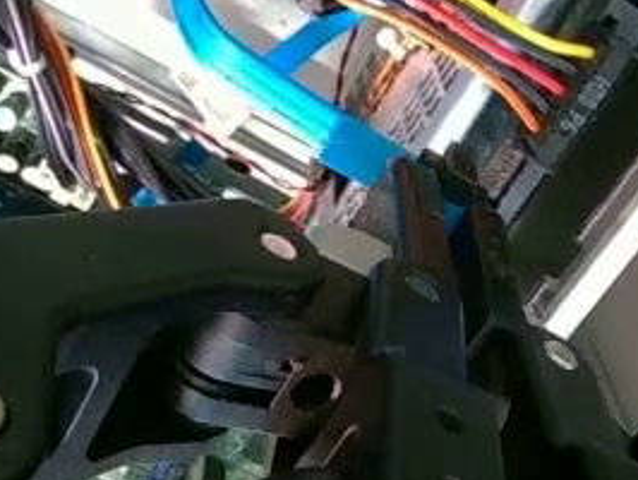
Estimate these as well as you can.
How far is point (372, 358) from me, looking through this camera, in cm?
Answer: 10.3 centimeters.
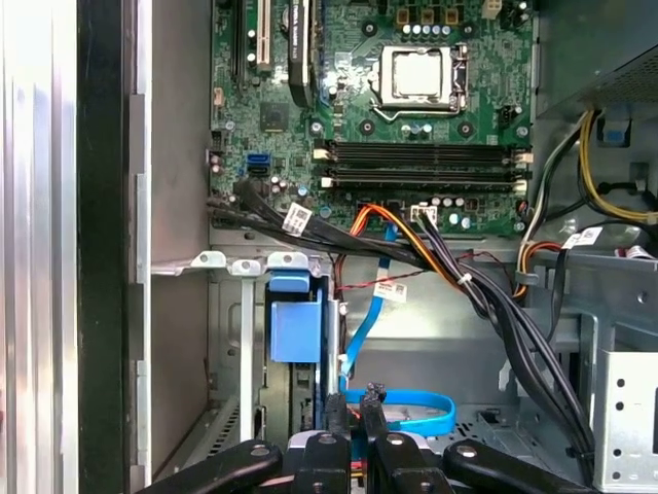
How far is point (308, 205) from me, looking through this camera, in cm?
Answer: 31.1 centimeters.
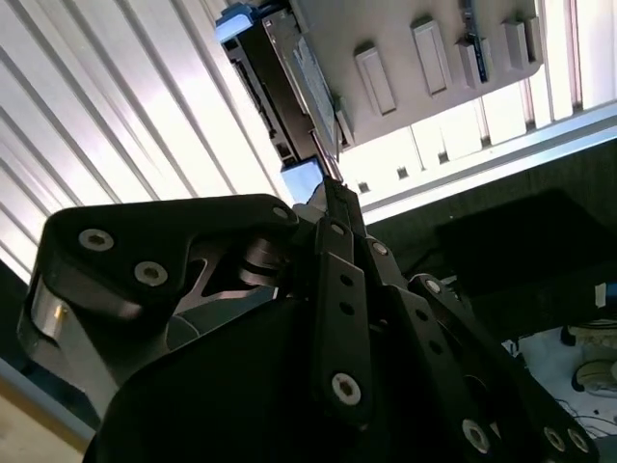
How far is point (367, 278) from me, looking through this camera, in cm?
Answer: 11.7 centimeters.
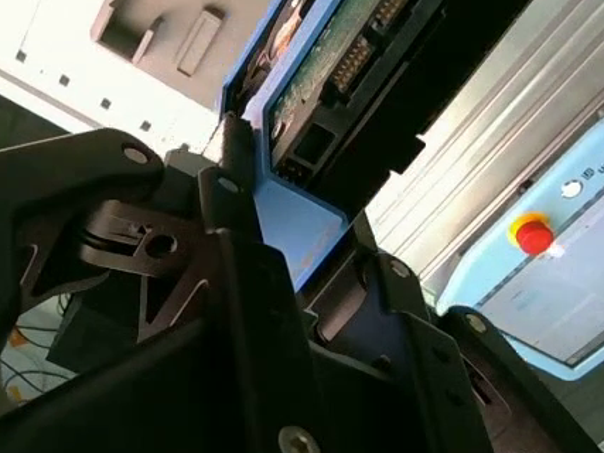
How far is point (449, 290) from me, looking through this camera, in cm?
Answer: 55.7 centimeters.
